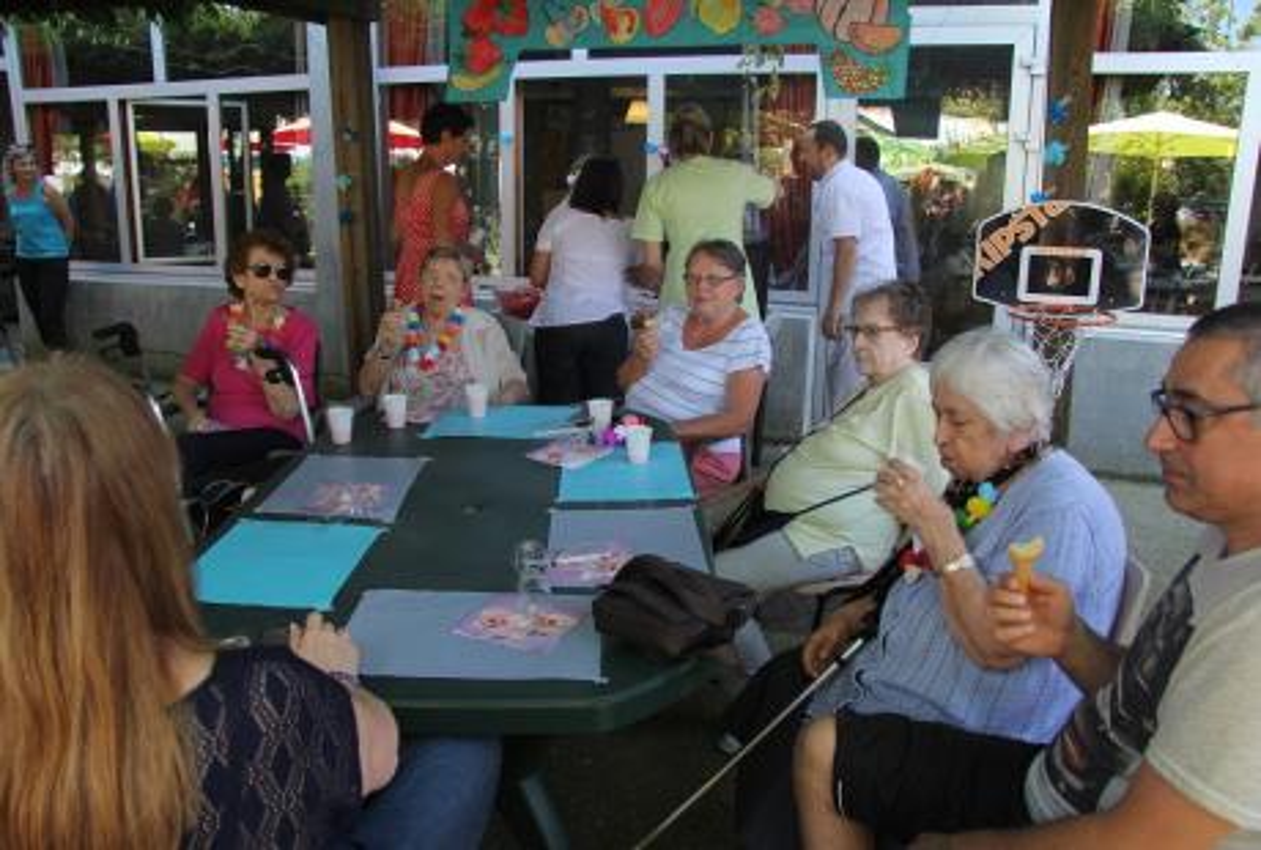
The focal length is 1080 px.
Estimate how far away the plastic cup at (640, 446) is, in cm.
279.3
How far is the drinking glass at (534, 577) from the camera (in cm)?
202.6
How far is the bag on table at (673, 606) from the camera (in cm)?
174.1
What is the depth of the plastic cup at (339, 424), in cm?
298.8
